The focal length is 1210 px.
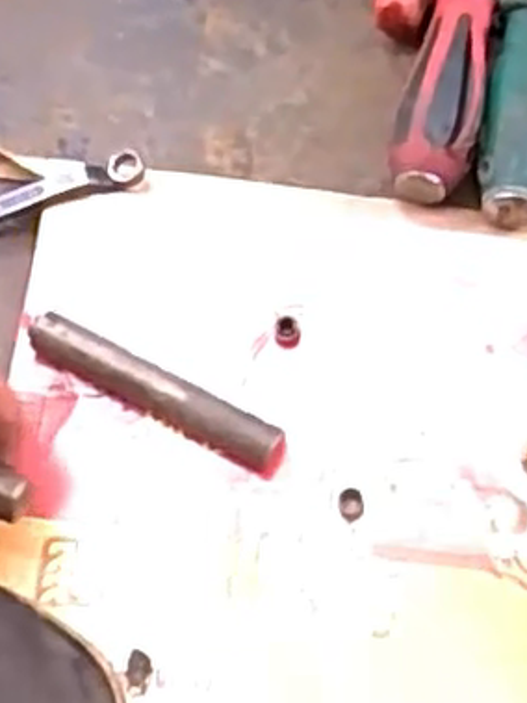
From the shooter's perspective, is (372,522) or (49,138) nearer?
(372,522)

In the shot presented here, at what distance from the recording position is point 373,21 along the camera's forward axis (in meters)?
0.568

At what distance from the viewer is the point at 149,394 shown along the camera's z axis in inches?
19.10

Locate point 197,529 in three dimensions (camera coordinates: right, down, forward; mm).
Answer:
(-26, 69, 487)

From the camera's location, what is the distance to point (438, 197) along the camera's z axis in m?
0.520

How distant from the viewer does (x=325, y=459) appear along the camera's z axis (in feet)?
1.602

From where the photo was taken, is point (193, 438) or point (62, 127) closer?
point (193, 438)

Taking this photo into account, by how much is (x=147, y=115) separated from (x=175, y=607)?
8.53 inches

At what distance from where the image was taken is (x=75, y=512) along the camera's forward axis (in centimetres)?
49.0

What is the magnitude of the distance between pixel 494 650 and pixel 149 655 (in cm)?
13.0

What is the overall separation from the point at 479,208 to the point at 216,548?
183 mm

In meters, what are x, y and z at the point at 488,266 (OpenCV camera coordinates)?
(0.096, -0.037, 0.515)

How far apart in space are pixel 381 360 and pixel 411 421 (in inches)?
1.13

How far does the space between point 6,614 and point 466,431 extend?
0.189 m

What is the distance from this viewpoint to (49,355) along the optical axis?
0.496 meters

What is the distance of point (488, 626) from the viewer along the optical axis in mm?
468

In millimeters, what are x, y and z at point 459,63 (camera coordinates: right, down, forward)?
(87, -128, 531)

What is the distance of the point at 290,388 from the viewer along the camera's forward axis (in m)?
0.496

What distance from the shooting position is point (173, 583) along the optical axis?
482mm
